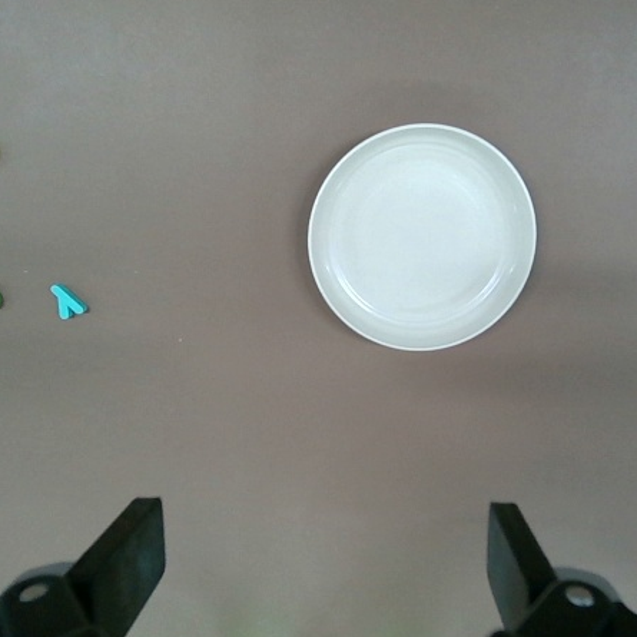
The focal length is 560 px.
How much should the hand move in the plane at right angles to the fingers to point right at the plate located at x=422, y=242? (in cm) Format: JSON Count right and up as positive.
Answer: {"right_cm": 6.4, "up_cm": 8.3}
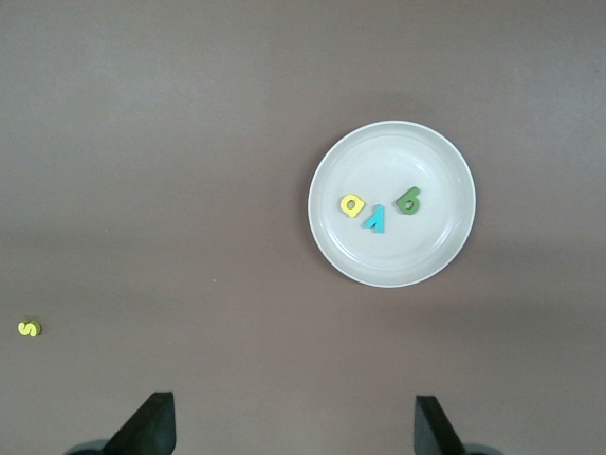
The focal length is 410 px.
How much should the hand move in the plane at right angles to the fingers to point right at the plate located at x=384, y=240? (in cm) Format: JSON Positive means right and up.
Answer: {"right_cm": 8.8, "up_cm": 3.7}
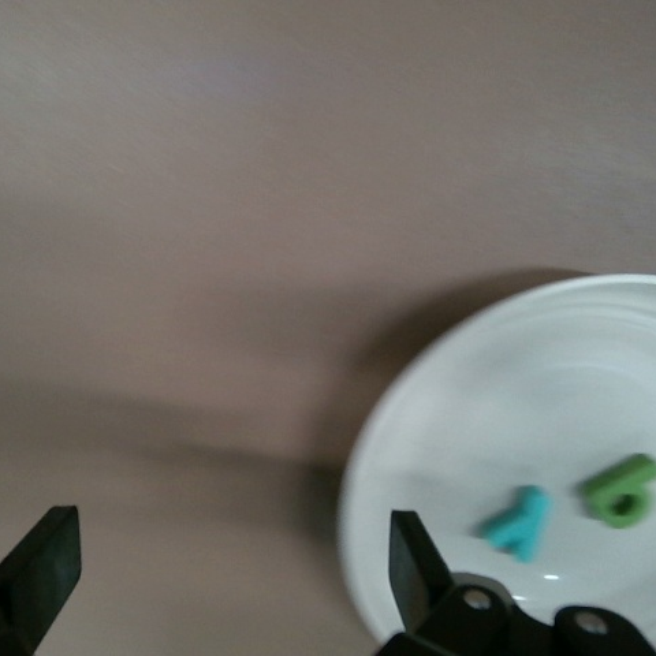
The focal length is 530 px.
How much should the hand move in the plane at right angles to the fingers to point right at the plate located at x=576, y=376? (in cm) Format: JSON Count right and up as positive.
Answer: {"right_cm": 13.6, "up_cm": 3.4}
